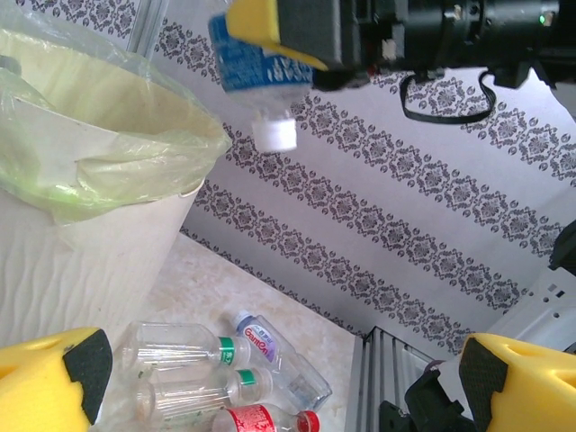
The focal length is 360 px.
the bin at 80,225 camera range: 11 inches
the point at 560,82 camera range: 11 inches
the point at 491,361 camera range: 3 inches
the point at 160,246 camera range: 15 inches
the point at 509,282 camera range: 27 inches
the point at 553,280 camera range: 15 inches
